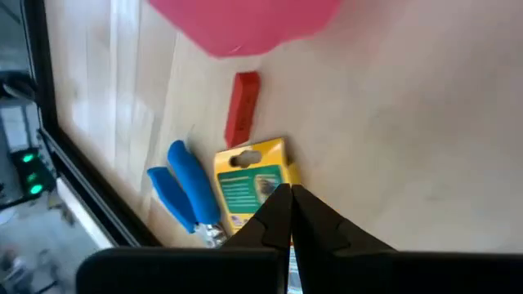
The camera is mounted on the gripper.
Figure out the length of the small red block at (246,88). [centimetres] I'd say 4.9 cm.
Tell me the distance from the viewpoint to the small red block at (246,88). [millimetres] 159 mm.
